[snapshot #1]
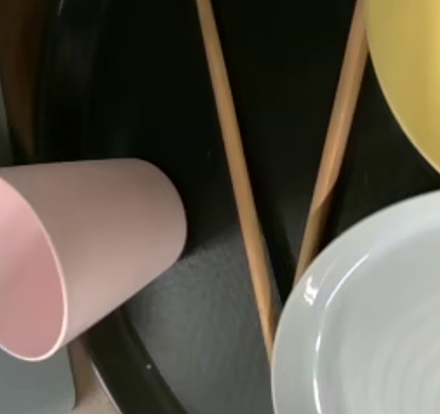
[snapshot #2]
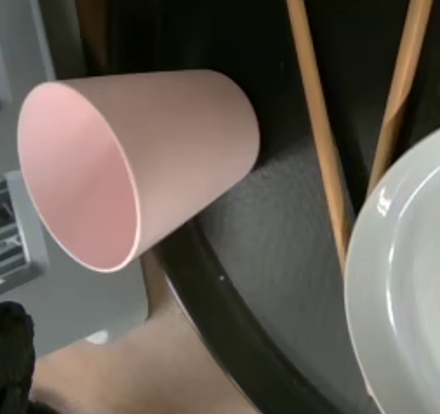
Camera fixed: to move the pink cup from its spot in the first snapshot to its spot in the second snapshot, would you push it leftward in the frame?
no
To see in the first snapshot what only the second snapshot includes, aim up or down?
down
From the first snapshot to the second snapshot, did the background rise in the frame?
yes
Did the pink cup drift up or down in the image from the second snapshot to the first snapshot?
down
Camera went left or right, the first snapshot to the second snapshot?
left
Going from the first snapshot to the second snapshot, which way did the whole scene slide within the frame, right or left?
right
